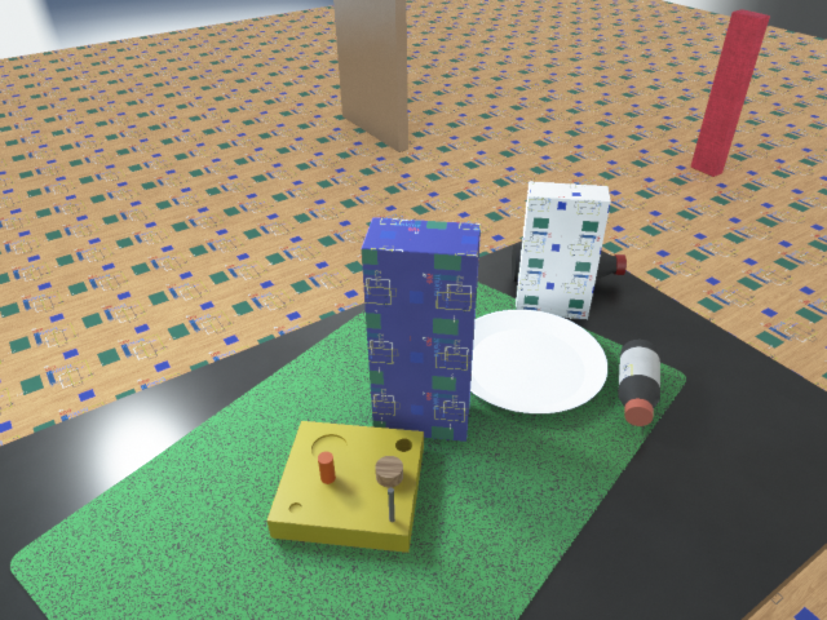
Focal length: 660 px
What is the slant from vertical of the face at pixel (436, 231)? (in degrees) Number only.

90

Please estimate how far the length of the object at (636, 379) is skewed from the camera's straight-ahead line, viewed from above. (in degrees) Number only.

16

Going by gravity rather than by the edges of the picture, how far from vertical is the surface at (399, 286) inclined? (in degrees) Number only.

0

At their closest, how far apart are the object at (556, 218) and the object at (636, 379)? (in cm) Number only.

9.3

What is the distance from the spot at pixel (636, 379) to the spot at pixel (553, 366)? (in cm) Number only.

11.2

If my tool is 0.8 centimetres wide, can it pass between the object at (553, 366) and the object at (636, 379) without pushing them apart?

yes

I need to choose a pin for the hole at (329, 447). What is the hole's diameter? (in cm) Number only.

3.8

